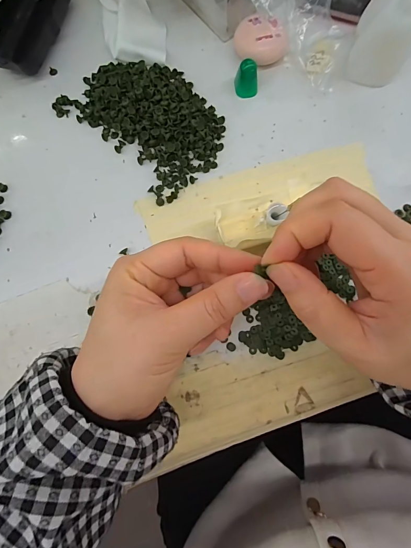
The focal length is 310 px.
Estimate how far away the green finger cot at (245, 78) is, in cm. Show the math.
Endpoints: (247, 58), (246, 98)
Physical size ≈ 3.6 cm
Size in pixels = sqrt((247 - 246)^2 + (98 - 58)^2) = 40 px
Depth = focal length * physical size / size in pixels = 310 * 3.6 / 40 = 27.9 cm
